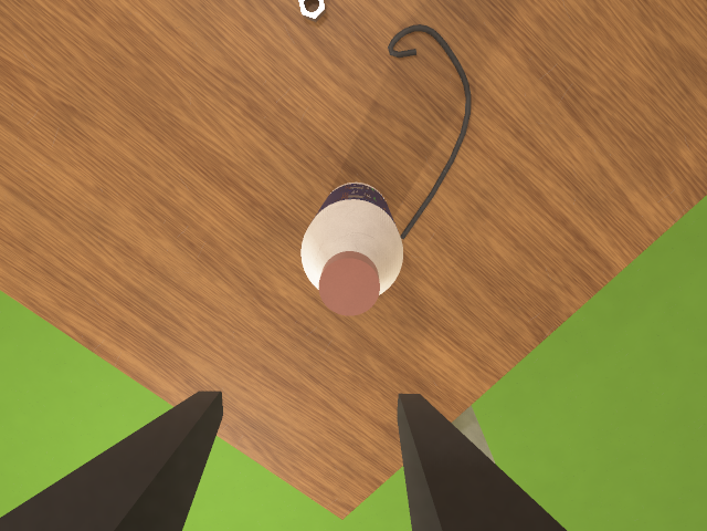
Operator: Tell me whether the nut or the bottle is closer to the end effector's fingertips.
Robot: The bottle
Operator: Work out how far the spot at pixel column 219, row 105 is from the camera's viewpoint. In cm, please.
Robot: 35.5 cm
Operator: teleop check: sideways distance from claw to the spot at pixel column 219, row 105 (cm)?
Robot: Left 10.2 cm
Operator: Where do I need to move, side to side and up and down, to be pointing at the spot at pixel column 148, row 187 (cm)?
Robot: Left 17.6 cm / up 4.2 cm
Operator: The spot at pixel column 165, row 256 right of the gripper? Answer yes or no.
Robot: No
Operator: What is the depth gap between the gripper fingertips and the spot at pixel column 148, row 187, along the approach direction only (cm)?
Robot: 27.7 cm
